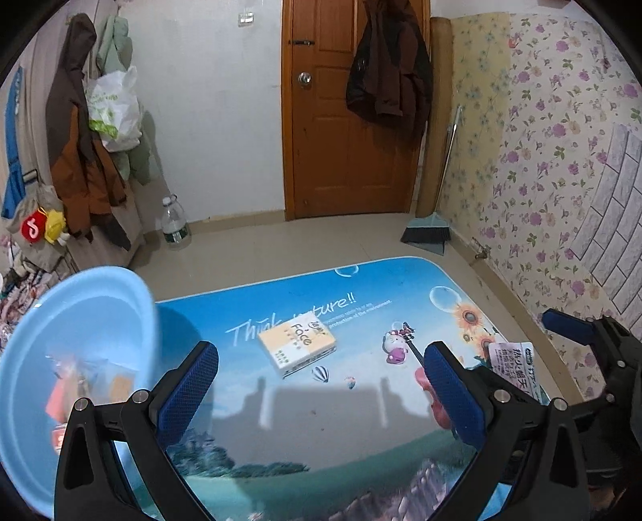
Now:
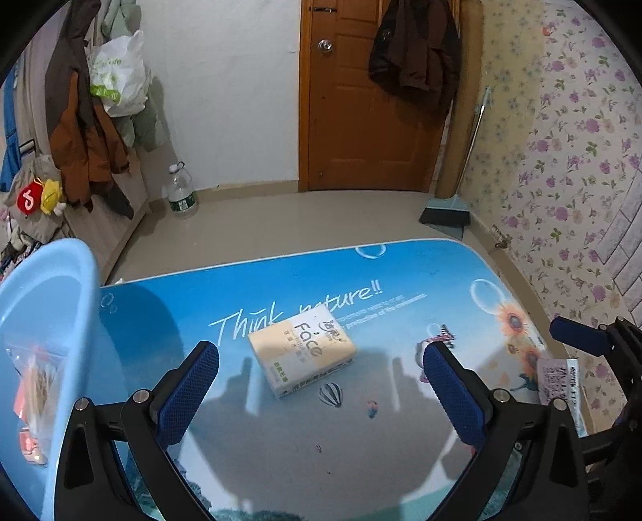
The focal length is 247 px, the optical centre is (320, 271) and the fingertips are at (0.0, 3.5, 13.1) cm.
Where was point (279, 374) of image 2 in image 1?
[282, 358]
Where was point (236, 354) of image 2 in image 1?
[248, 351]
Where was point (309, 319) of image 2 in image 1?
[301, 321]
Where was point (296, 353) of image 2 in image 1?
[293, 343]
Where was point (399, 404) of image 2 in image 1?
[371, 379]
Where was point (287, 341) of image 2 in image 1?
[286, 336]
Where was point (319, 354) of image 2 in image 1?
[309, 343]
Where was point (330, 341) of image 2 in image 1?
[316, 334]
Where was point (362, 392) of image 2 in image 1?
[342, 371]
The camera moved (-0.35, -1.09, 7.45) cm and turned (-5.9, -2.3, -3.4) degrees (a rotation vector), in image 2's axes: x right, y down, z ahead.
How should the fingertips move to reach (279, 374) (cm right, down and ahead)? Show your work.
Match in image 1: (282, 358)
Lens distortion: small
Without the rotation = (282, 358) rotated by (5.9, 2.3, 3.4) degrees = (289, 328)
Shift in y = 328 - 374 = -46 px
Pixels from centre = 328 - 271 = 57 px
Depth = (focal length * move down - pixels from centre * move ahead) / shift = (247 * (-1.09) - 57 * 7.45) / (-46) = (-269.23 - 424.65) / (-46) = -693.88 / (-46) = 15.1 cm
Right of the camera: about -2.7 cm
Down from the camera: about 6.8 cm
Offset = (right, down, depth) - fingertips = (-2.7, 6.8, 15.1) - (0.0, 3.5, 13.1) = (-2.7, 3.3, 2.0) cm
Between the fingers? no
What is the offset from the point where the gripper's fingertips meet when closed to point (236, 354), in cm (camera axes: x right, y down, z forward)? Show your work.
Match in image 1: (248, 351)
Lens distortion: small
Without the rotation = (248, 351) rotated by (5.9, 2.3, 3.4) degrees = (257, 319)
Shift in y = 319 - 354 = -35 px
Pixels from centre = 319 - 271 = 48 px
Depth = (focal length * move down - pixels from centre * move ahead) / shift = (247 * (-1.09) - 48 * 7.45) / (-35) = (-269.23 - 357.6) / (-35) = -626.83 / (-35) = 17.9 cm
Right of the camera: about -6.7 cm
Down from the camera: about 6.6 cm
Offset = (right, down, depth) - fingertips = (-6.7, 6.6, 17.9) - (0.0, 3.5, 13.1) = (-6.7, 3.1, 4.8) cm
Between the fingers? no
